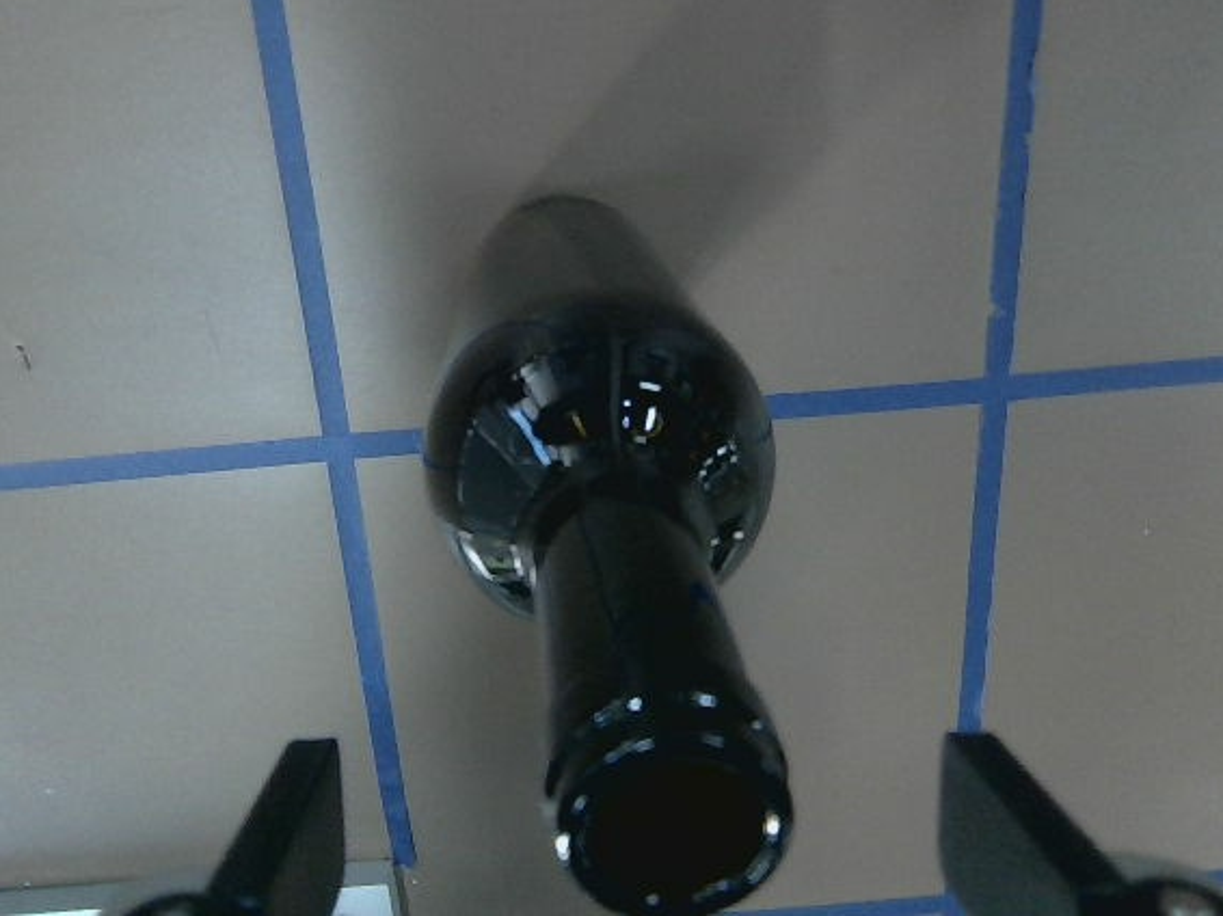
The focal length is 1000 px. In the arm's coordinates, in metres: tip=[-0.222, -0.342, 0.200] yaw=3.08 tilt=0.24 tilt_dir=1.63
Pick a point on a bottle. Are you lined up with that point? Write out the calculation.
Bottle: pixel (601, 428)
Where the gripper would land: (573, 366)
Gap right in the image: about -0.003 m
Gap up in the image: about 0.043 m, ignoring height (the point only appears below the landing spot because of the viewpoint)
Image right, in the arm's axes = (cos(yaw), sin(yaw)) = (cos(3.08), sin(3.08)) = (-0.998, 0.062)
Image up, in the arm's axes = (-sin(yaw), cos(yaw)) = (-0.062, -0.998)
Move = gap right * image right + gap up * image up = -0.003 * (-0.998, 0.062) + 0.043 * (-0.062, -0.998) = (0.000, -0.043) m
Target = tip + move = (-0.222, -0.342) + (0.000, -0.043) = (-0.222, -0.385) m
Distance to move = sqrt(0.000^2 + (-0.043)^2) = 0.043 m
Lined up (within 0.02 m)? 0.043 >= 0.02, so no
